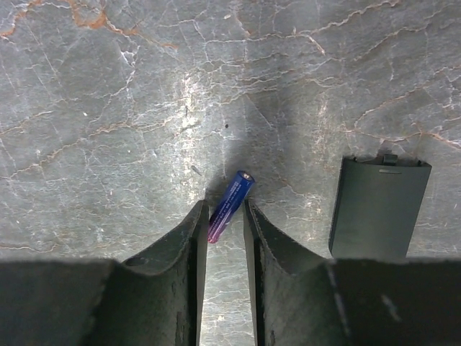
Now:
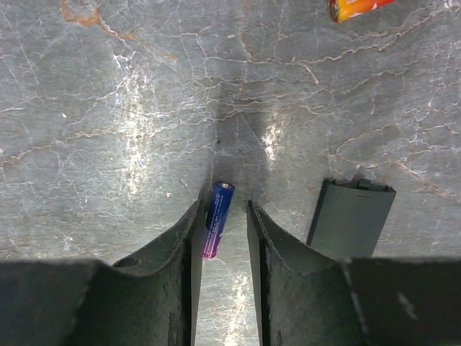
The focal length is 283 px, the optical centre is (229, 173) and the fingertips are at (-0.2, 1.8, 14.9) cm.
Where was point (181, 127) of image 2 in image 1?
[188, 114]
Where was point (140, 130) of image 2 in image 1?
[151, 121]
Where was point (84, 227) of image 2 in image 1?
[112, 218]
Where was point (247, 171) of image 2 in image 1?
[259, 155]
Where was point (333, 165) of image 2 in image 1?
[353, 141]
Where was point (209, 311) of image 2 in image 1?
[237, 303]
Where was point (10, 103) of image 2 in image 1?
[41, 107]
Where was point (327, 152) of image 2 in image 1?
[344, 127]
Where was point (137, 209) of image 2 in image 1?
[157, 199]
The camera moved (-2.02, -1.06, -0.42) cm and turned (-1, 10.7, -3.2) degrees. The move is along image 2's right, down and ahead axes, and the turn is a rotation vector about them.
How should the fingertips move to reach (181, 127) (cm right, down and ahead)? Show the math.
Same point in image 1: (188, 114)
Lens distortion: small
With the camera's turn undone = (188, 114) rotated by (1, -10.7, 3.2) degrees = (135, 102)
Disparity in x = 135 - 181 = -46 px
Pixels from centre = 135 - 229 = -94 px
Depth = (focal length * move right - pixels from centre * move ahead) / disparity = (283 * (-2.02) - (-94) * (-0.42)) / (-46) = (-571.66 - 39.48) / (-46) = -611.14 / (-46) = 13.3 cm
Right of the camera = (x - centre x) * depth / focal length = (181 - 229) * 13.3 / 283 = -2.3 cm
Down from the camera = (y - centre y) * depth / focal length = (127 - 173) * 13.3 / 283 = -2.2 cm
Offset = (right, down, depth) - fingertips = (-2.3, -2.2, 13.3) - (-0.2, 1.8, 14.9) = (-2.1, -4.0, -1.6) cm
Between the fingers? no
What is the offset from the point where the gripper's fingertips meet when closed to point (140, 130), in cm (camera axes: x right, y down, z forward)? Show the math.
Same point in image 1: (151, 121)
Lens distortion: small
With the camera's turn undone = (151, 121) rotated by (1, -10.7, 3.2) degrees = (93, 106)
Disparity in x = 93 - 140 = -47 px
Pixels from centre = 93 - 229 = -136 px
Depth = (focal length * move right - pixels from centre * move ahead) / disparity = (283 * (-2.02) - (-136) * (-0.42)) / (-47) = (-571.66 - 57.12) / (-47) = -628.78 / (-47) = 13.4 cm
Right of the camera = (x - centre x) * depth / focal length = (140 - 229) * 13.4 / 283 = -4.2 cm
Down from the camera = (y - centre y) * depth / focal length = (130 - 173) * 13.4 / 283 = -2.0 cm
Offset = (right, down, depth) - fingertips = (-4.2, -2.0, 13.4) - (-0.2, 1.8, 14.9) = (-4.0, -3.8, -1.5) cm
Between the fingers? no
